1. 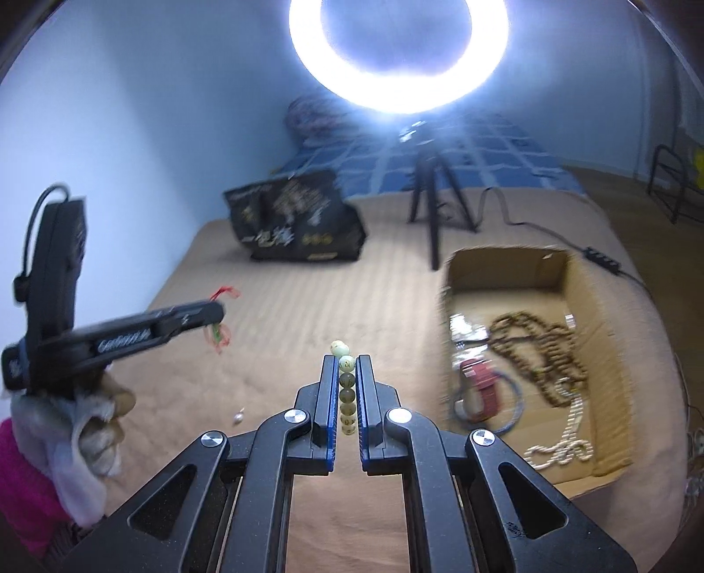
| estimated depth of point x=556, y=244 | 34cm |
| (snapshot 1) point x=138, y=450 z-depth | 27cm |
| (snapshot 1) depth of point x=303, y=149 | 110cm |
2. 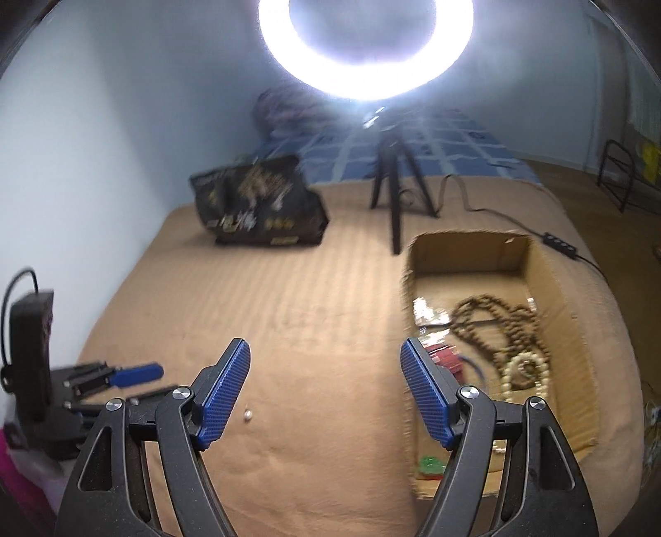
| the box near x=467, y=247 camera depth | 27cm |
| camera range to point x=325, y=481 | 17cm |
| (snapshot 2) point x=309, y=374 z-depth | 25cm |
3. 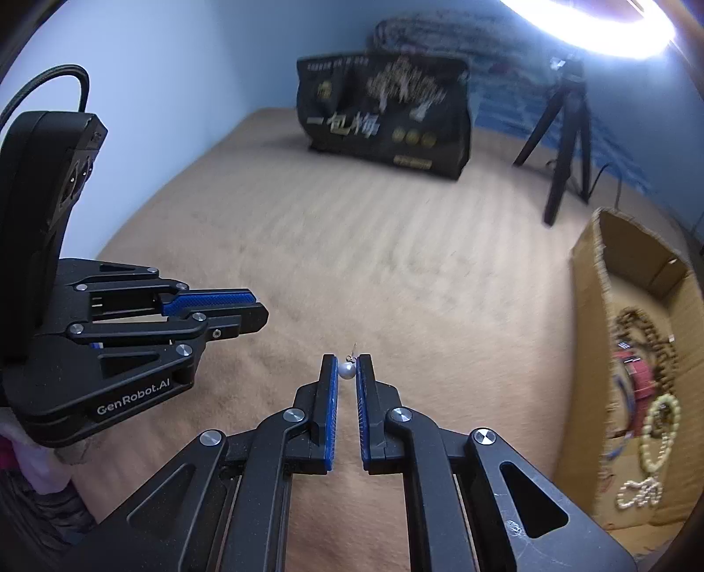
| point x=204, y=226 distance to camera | 30cm |
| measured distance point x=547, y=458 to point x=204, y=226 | 40cm |
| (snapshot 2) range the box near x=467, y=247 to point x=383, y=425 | 22cm |
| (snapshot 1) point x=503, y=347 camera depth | 25cm |
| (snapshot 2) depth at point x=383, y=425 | 20cm |
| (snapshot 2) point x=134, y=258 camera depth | 52cm |
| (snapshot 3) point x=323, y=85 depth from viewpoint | 28cm |
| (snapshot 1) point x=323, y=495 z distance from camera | 20cm |
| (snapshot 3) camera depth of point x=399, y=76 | 23cm |
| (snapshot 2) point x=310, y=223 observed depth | 38cm |
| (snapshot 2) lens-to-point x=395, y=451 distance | 18cm |
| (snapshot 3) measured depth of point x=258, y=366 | 18cm |
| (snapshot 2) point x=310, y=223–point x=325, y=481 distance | 33cm |
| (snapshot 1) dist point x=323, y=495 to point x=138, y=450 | 30cm |
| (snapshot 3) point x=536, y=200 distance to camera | 25cm |
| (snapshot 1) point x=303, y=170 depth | 89cm |
